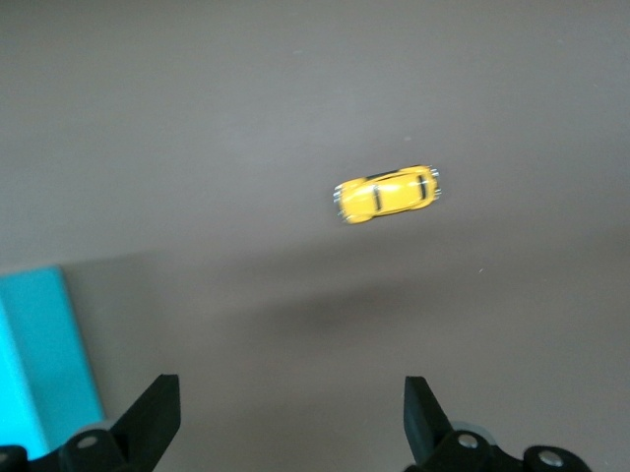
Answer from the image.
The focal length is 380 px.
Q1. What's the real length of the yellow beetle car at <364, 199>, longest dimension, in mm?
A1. 112 mm

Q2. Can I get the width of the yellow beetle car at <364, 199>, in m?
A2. 0.045 m

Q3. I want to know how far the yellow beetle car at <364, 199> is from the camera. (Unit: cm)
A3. 40.4 cm

